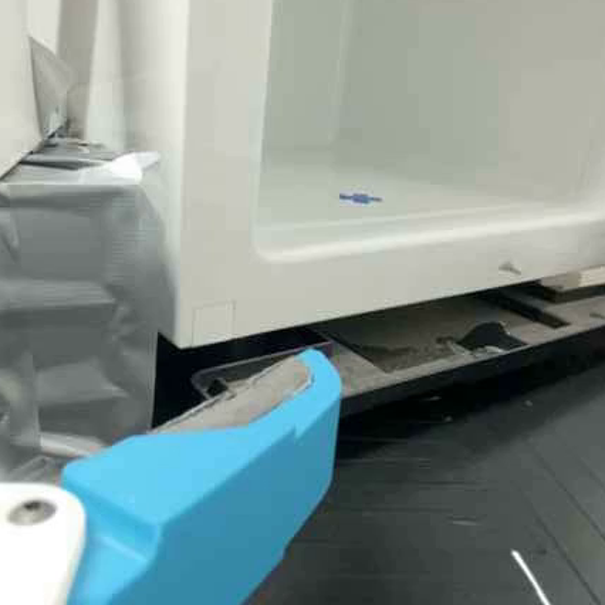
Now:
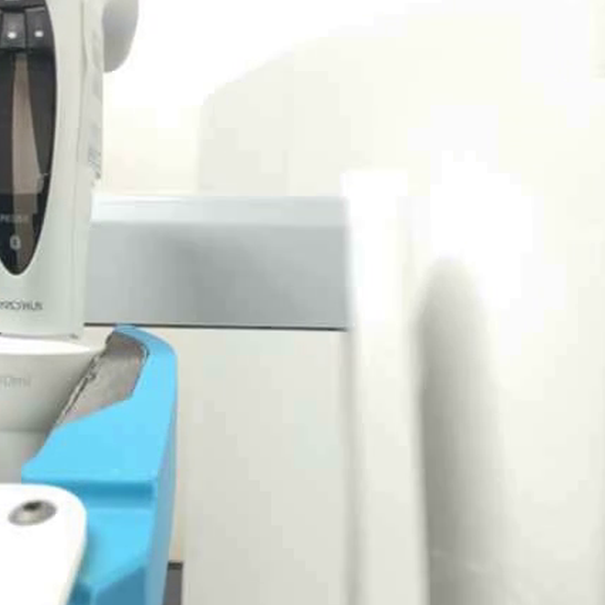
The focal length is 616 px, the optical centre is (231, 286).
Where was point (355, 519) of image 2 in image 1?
out of view
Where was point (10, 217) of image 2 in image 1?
out of view
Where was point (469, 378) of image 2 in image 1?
out of view
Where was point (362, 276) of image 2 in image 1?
out of view
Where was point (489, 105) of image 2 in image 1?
out of view
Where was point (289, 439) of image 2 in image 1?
out of view
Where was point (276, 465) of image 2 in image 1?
out of view
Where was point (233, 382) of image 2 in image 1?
out of view
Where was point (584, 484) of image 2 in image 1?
out of view
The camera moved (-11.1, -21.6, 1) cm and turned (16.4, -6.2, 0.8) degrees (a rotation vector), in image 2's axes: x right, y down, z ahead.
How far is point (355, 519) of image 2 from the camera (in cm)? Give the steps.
Match in image 1: out of view, so can't triangulate
Depth by eye ≈ 21.2 cm
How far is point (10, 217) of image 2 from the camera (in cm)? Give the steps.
Match in image 1: out of view, so can't triangulate
Depth by eye ≈ 11.8 cm
